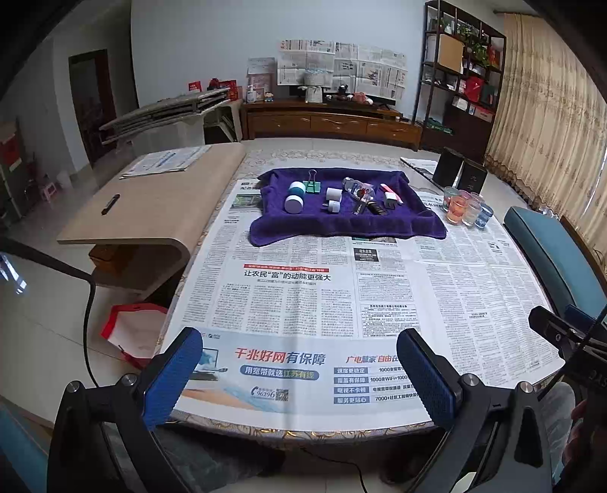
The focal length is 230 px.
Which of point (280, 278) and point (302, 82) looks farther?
point (302, 82)

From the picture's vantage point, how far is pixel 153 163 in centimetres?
57.2

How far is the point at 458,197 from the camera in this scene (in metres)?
0.45

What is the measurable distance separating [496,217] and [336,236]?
53.7 centimetres

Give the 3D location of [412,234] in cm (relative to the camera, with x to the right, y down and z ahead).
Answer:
(21.9, -5.8, 41.5)

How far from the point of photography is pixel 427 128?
186.1 cm

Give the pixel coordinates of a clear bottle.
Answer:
[357,188]

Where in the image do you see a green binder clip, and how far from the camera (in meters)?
(312, 185), 0.499 meters

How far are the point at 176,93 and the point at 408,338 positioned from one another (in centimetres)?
300.9

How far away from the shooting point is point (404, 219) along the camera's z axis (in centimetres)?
39.8

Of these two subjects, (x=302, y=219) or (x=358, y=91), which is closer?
(x=302, y=219)

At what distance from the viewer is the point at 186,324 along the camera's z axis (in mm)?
286

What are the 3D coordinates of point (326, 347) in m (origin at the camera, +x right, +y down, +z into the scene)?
(0.032, 0.102, 0.271)

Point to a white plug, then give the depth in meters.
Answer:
(334, 206), 0.441 meters

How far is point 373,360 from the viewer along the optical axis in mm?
257

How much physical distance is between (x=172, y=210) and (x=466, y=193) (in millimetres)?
686

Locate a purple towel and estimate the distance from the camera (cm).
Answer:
(342, 224), 39.7 cm

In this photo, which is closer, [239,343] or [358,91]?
[239,343]

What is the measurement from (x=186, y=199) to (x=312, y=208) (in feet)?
0.85

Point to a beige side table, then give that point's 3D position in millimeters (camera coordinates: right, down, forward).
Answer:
(152, 205), at (-310, -124, 409)

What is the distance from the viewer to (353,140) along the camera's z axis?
6.677ft

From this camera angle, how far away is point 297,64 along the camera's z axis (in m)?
1.57

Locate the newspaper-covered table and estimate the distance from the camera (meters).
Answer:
[304,296], 0.322 meters
